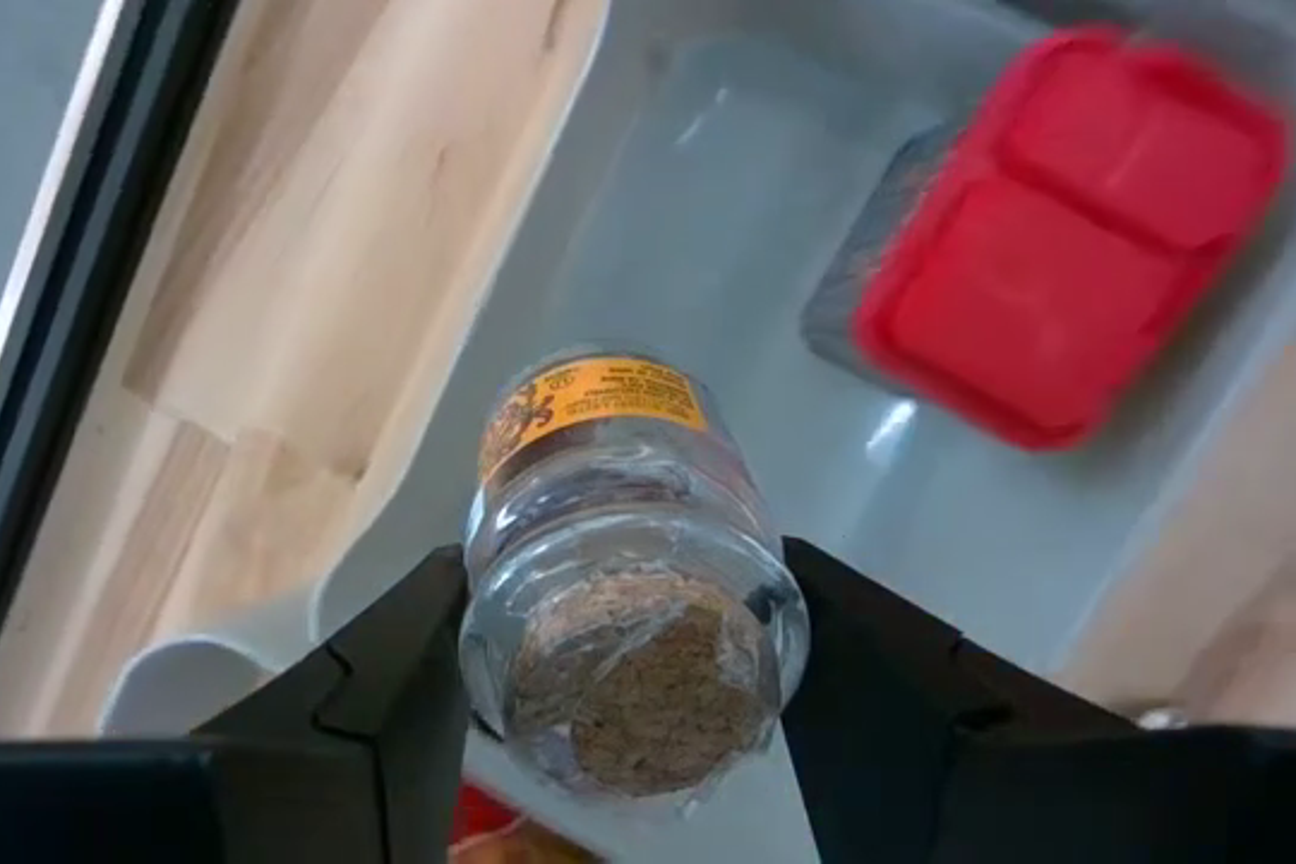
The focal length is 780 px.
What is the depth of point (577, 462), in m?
0.090
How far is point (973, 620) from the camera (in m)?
0.226
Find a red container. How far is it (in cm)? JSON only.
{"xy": [1093, 205], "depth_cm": 13.1}
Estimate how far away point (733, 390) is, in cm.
22.5
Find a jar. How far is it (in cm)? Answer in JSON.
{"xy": [634, 632], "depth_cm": 7.2}
